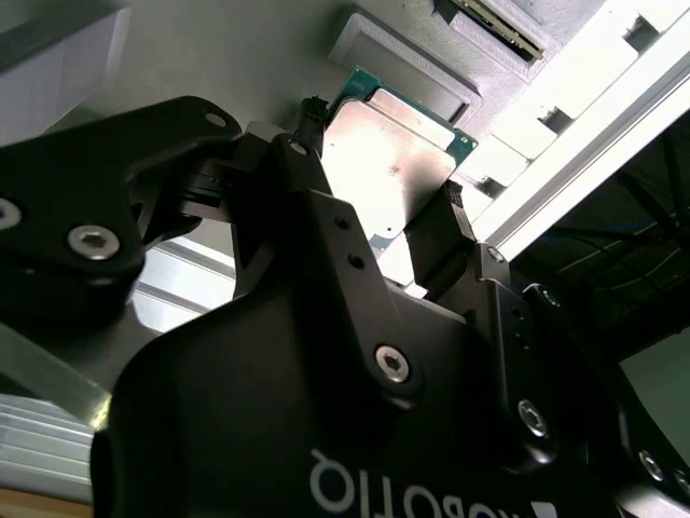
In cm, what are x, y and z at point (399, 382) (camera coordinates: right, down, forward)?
(0.9, 2.0, 6.8)

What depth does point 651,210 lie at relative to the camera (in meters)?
0.883

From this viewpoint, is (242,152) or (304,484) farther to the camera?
(242,152)

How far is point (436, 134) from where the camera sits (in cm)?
14.8

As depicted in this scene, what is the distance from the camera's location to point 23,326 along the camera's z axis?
61 mm

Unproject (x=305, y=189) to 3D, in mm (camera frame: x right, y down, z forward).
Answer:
(-9, -16, 104)

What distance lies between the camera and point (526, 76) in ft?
0.459

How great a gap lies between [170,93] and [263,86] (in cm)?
3.8

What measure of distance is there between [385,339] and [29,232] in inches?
2.24

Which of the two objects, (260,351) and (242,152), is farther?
(242,152)

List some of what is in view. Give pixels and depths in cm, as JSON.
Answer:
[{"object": "cpu", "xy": [390, 162], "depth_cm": 14.8}]

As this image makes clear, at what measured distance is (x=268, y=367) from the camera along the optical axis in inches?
2.71

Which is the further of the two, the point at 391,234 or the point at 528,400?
the point at 391,234

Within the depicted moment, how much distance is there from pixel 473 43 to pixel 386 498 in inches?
5.35

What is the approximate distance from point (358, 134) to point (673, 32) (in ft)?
0.424

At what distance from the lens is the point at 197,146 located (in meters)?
0.101

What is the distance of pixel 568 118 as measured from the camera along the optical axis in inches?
7.31

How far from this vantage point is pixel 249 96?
6.83 inches
